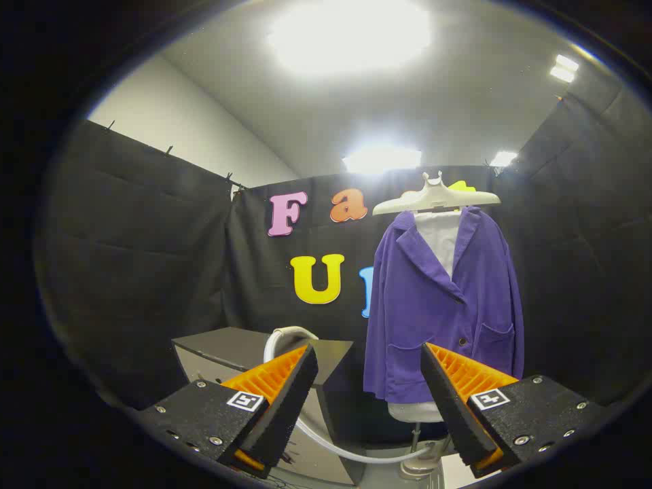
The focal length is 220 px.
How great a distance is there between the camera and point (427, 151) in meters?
2.691

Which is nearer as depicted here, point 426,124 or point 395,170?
point 395,170

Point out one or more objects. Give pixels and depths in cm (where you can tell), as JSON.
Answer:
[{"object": "purple jacket", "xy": [443, 305], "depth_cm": 44.2}, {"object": "dark box", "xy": [233, 346], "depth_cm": 54.2}, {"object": "white stand", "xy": [416, 434]}, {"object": "white hose", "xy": [346, 454]}, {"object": "white hanger", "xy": [437, 197]}, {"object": "white shirt panel", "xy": [440, 238], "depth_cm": 50.4}]

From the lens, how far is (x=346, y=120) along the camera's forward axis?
7.315 feet

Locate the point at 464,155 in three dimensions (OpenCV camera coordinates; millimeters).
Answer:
(1972, -1571, 2604)

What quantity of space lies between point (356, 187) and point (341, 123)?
63.84 inches

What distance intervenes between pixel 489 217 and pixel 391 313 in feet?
1.238

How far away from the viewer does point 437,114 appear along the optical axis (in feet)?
6.216

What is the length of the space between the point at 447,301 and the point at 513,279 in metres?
0.181

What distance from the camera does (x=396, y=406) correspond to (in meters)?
0.416

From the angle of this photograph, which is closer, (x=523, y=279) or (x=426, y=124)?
(x=523, y=279)

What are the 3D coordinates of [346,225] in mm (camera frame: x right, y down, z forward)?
(111, -118, 1213)

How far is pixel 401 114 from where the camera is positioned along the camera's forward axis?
2.020 m

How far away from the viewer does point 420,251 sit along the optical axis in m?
0.494

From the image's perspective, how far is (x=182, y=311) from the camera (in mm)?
904

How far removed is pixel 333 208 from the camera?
1.270 metres

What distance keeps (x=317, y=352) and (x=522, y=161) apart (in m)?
1.273

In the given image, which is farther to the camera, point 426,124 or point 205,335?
point 426,124
